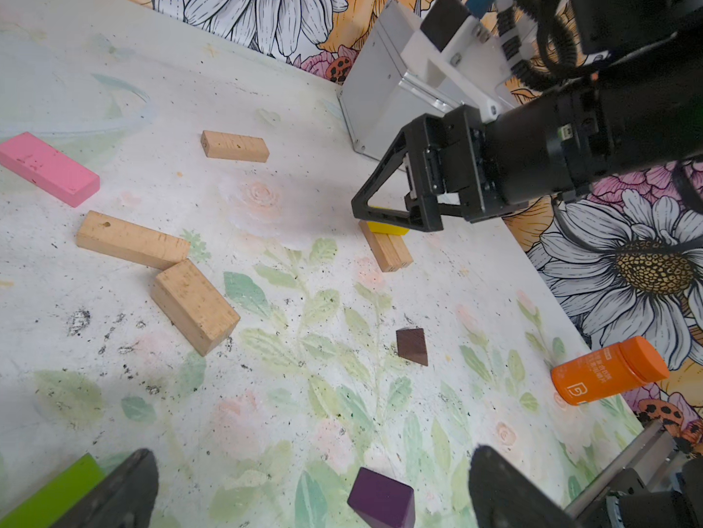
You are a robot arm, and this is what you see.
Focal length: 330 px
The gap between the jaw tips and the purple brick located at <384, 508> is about 18 centimetres.
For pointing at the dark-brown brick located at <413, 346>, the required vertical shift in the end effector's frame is down.
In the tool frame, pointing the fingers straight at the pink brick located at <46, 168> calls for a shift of 20 centimetres to the left and 5 centimetres up.
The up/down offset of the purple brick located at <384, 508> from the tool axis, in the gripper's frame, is 15 centimetres down.
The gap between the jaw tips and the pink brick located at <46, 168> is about 29 centimetres.
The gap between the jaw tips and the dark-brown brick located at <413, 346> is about 27 centimetres.
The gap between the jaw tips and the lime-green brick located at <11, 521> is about 15 centimetres.
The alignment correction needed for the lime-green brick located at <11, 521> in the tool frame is 13 centimetres to the left and 6 centimetres down.
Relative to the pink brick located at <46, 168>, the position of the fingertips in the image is lower.
